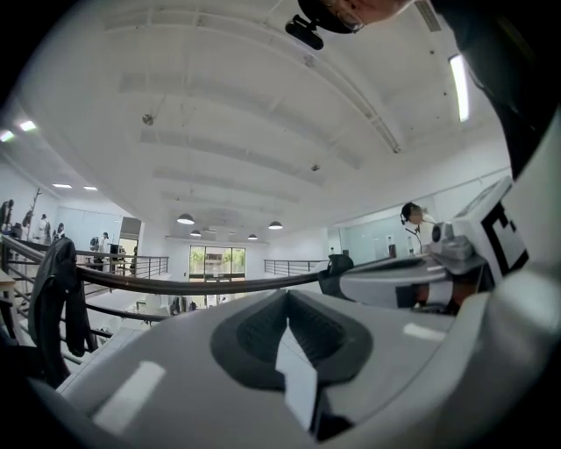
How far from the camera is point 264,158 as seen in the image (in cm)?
302.5

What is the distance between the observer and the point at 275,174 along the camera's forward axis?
3.570 metres

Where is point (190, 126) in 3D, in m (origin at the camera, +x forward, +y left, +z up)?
(1.867, 1.764, 1.859)

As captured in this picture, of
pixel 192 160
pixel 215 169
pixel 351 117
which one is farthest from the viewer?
pixel 215 169

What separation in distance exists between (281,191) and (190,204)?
10.588 feet

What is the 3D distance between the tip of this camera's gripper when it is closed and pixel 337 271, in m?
1.071

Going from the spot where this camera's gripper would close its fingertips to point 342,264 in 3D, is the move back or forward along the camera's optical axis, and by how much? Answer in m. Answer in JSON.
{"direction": "forward", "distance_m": 0.955}

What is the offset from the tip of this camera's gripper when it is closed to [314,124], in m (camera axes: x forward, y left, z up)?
(2.055, -0.588, 1.969)

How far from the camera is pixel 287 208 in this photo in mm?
5343

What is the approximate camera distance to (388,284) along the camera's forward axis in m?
0.082

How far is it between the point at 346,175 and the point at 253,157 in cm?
259.8

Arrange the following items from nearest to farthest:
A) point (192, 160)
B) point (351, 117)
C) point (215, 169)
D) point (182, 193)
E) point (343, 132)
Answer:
point (351, 117), point (343, 132), point (192, 160), point (215, 169), point (182, 193)

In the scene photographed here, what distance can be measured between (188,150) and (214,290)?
10.273ft

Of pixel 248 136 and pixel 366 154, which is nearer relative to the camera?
pixel 248 136

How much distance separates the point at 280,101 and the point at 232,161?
1804mm

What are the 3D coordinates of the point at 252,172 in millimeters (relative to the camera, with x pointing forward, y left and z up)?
(3393, 823, 1405)

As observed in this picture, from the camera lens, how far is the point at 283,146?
8.855ft

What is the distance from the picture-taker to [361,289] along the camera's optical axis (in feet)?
0.341

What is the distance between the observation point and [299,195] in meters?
4.661

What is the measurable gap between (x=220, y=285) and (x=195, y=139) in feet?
9.737

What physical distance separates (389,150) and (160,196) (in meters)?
6.544

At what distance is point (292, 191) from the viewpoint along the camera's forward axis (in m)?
4.406

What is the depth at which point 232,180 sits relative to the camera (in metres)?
3.611

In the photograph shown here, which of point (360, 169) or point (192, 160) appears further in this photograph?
point (360, 169)

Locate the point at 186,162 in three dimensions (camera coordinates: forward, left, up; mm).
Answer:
(2670, 2403, 1526)

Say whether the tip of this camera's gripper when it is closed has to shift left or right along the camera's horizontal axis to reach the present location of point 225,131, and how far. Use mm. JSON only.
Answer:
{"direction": "left", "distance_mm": 1140}

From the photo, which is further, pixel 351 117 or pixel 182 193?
pixel 182 193
